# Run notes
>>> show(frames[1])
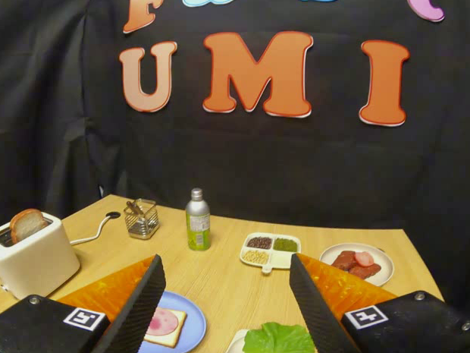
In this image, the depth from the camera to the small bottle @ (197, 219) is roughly 61.0 cm.
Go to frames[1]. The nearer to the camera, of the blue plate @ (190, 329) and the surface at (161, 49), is the blue plate @ (190, 329).
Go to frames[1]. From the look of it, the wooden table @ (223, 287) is 49.6 cm from the camera.
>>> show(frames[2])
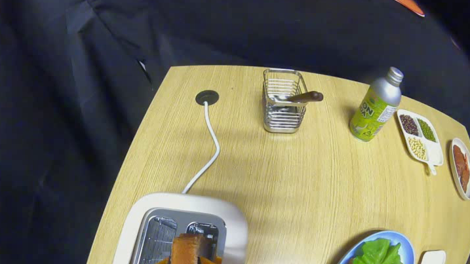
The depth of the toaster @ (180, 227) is 17.5 cm.
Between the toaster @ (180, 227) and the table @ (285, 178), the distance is 24.1 cm.
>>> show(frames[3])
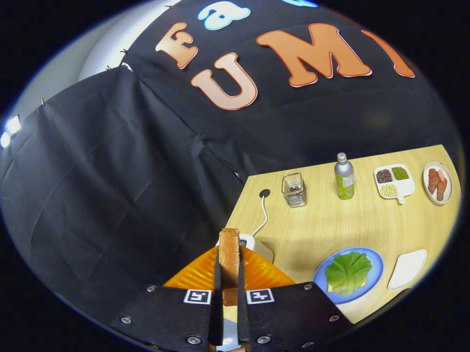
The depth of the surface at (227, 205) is 111.9 cm.
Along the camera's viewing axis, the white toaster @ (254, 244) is 36.2 cm out.
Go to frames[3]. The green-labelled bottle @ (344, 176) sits 39.5 cm from the camera.
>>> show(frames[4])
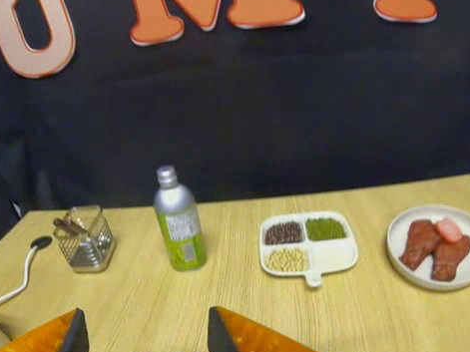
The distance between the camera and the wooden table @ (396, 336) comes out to 32.9 cm.
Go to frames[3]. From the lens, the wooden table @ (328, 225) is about 43.3 cm away.
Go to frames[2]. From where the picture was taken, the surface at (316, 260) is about 27.0 cm away.
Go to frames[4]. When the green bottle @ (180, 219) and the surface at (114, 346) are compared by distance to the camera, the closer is the surface at (114, 346).
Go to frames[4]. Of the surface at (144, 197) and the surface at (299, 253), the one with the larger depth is the surface at (144, 197).
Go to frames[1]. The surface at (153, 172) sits 102.6 cm from the camera.
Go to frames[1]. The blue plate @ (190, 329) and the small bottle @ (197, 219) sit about 31.7 cm from each other.
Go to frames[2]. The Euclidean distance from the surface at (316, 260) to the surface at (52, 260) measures 78.0 cm.
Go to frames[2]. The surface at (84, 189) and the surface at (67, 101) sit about 36.8 cm from each other.
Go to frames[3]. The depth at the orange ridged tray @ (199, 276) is 8.5 cm.
